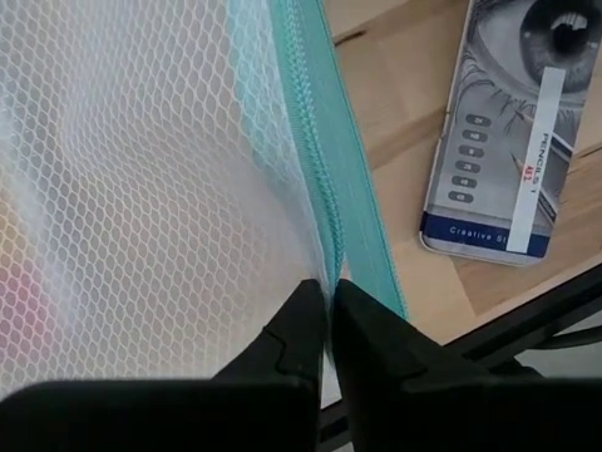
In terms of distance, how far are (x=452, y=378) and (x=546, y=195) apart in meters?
0.140

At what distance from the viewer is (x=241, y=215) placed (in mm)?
158

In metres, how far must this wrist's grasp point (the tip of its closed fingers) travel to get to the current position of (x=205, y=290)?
0.068

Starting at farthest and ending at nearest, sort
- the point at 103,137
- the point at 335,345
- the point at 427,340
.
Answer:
1. the point at 103,137
2. the point at 335,345
3. the point at 427,340

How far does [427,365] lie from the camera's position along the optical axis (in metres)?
0.062

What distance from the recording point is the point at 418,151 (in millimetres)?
169

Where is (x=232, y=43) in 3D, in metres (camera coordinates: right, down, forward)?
(-0.025, -0.066, 0.147)

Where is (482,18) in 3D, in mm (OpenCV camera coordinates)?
(70, -81, 159)

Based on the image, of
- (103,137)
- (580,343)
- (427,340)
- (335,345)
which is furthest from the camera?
(580,343)

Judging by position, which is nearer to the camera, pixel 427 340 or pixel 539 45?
pixel 427 340

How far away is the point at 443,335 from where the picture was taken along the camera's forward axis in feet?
0.602

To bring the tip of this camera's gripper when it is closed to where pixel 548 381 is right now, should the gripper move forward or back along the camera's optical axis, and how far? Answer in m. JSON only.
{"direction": "back", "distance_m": 0.073}

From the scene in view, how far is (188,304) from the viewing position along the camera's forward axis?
0.523 ft

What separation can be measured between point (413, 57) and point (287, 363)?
142 millimetres

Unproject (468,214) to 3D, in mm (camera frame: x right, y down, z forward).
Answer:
(68, -5, 166)

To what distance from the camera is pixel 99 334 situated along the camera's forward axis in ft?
0.515

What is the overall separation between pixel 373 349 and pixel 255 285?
0.097 meters

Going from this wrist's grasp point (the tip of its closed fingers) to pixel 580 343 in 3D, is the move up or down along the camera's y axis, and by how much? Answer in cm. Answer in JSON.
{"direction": "down", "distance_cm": 3.3}

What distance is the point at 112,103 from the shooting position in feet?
0.485

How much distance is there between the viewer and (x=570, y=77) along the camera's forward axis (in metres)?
0.165

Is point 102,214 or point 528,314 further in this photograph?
point 528,314

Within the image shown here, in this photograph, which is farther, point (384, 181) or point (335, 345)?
point (384, 181)

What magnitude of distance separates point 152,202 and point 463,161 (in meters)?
0.123

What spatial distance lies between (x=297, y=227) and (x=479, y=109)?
0.086 metres

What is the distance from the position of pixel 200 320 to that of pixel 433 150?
0.118 m

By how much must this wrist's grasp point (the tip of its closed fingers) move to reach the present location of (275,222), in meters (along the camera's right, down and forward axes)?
(-0.018, -0.021, 0.049)

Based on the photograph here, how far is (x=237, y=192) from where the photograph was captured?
156 mm
